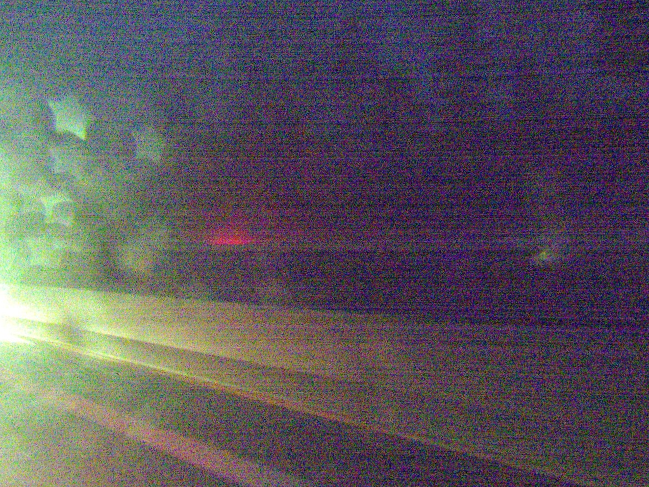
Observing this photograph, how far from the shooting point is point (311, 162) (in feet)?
137

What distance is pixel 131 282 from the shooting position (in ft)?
26.3

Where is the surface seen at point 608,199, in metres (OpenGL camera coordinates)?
(16.85, 2.50, -30.31)

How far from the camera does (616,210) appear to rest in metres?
29.8

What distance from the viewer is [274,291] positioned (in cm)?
572

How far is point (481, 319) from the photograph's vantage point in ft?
12.8

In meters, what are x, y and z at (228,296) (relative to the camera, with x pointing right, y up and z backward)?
(-1.21, -0.65, -6.04)

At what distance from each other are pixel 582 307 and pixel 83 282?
7.78 metres

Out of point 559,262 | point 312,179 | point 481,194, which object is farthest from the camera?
point 312,179

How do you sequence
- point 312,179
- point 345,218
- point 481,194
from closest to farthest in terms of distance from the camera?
point 481,194 → point 345,218 → point 312,179

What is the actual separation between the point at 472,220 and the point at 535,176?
1042 centimetres

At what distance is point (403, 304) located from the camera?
4.53m

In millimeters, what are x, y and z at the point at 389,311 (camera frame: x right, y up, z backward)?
(567, -584, -4329)

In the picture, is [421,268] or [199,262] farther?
[199,262]

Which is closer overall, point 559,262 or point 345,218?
point 559,262

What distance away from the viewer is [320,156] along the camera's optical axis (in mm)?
42440

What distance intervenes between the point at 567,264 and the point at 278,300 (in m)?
2.91

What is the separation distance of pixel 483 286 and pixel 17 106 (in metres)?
4.20

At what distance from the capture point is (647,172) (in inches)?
1134

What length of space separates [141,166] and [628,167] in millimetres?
40247

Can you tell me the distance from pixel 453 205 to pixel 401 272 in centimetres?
2998

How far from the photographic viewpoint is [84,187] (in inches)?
124

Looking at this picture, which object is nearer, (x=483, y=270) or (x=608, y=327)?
(x=608, y=327)
